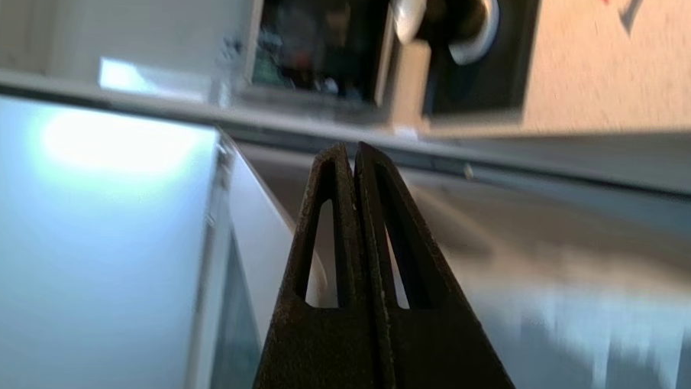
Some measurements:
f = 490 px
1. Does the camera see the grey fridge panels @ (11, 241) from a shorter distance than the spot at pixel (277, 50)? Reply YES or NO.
YES
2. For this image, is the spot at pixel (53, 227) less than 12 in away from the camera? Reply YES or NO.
NO
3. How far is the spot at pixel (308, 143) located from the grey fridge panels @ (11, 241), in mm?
439 mm
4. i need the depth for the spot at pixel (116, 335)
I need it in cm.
66.7 cm
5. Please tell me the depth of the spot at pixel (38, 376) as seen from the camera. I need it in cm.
63.8 cm
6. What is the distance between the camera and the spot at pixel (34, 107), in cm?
61.7 cm
